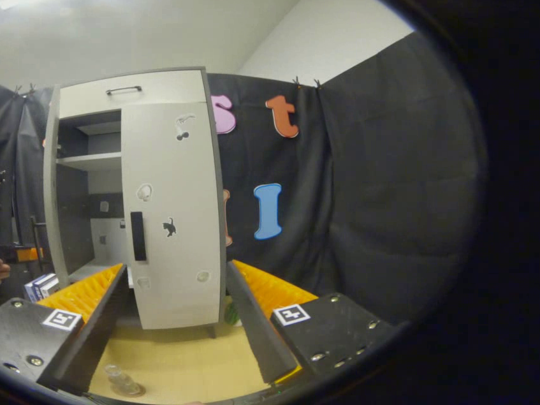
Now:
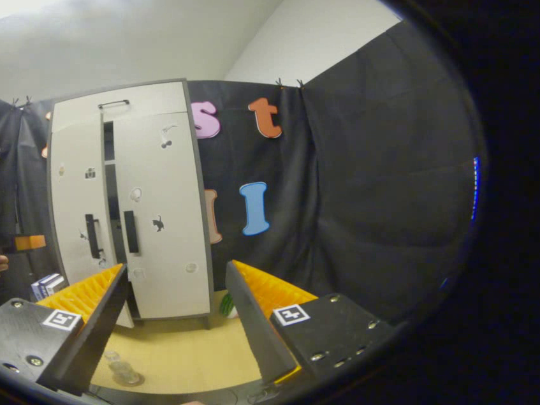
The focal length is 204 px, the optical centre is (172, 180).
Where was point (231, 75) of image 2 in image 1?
[245, 71]
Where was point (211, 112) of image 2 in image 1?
[227, 107]
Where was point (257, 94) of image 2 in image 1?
[274, 91]
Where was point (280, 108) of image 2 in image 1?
[297, 107]
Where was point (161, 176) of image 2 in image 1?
[175, 173]
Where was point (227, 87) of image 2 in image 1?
[243, 82]
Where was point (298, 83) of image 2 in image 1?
[315, 83]
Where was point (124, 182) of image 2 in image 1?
[130, 177]
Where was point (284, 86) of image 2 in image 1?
[301, 85]
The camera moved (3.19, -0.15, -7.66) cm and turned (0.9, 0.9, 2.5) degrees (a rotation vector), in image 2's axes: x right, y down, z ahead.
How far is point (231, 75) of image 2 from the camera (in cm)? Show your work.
Same point in image 1: (245, 71)
Lens distortion: too large to triangulate
Depth ~ 223.3 cm
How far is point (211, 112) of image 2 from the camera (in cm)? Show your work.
Same point in image 1: (227, 107)
Lens distortion: too large to triangulate
Depth ~ 103.3 cm
